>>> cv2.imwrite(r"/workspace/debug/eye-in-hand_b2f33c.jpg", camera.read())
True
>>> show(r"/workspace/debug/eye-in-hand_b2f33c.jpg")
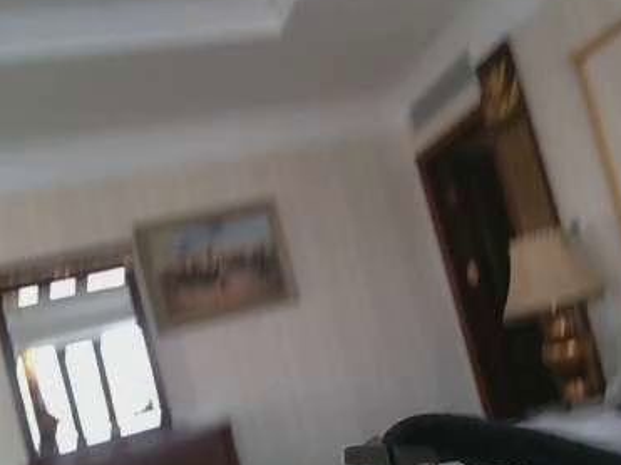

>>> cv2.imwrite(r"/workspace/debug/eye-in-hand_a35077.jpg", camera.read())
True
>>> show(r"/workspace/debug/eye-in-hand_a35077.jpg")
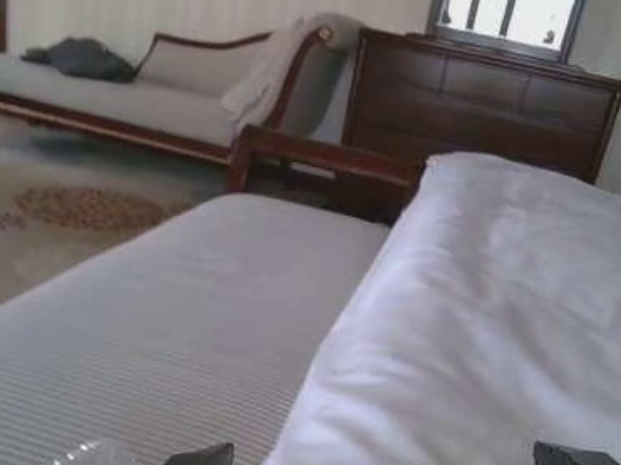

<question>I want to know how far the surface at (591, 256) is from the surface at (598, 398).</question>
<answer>About 1.4 feet</answer>
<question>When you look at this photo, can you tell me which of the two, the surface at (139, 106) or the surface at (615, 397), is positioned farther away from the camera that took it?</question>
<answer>The surface at (139, 106)</answer>
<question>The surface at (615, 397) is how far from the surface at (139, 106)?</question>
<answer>About 9.2 feet</answer>
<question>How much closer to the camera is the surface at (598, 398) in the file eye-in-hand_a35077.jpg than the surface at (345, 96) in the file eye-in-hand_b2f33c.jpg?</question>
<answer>11.3 feet</answer>
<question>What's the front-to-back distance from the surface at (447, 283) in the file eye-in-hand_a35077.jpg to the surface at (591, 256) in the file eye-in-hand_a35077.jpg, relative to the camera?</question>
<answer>About 0.6 feet</answer>
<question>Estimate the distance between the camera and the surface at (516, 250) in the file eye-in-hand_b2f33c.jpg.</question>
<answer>About 9.0 feet</answer>
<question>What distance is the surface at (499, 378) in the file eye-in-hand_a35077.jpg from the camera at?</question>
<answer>About 1.6 feet</answer>
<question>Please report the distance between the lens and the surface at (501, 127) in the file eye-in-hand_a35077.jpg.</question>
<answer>About 9.4 feet</answer>
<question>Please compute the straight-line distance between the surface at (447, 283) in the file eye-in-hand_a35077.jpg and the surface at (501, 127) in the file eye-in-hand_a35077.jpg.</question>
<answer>About 7.7 feet</answer>
